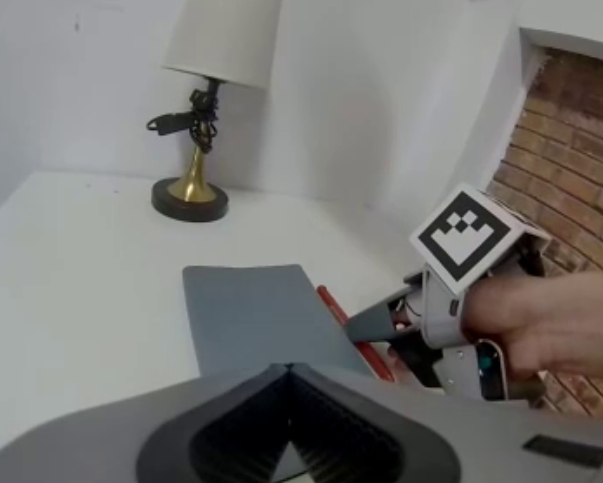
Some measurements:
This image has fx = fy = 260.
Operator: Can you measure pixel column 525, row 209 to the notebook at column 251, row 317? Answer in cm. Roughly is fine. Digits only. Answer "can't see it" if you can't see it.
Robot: 84
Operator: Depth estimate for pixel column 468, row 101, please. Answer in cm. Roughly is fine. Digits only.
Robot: 60
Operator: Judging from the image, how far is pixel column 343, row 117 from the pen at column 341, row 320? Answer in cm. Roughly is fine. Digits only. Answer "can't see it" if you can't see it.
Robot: 49
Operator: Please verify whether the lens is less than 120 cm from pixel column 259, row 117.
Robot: yes
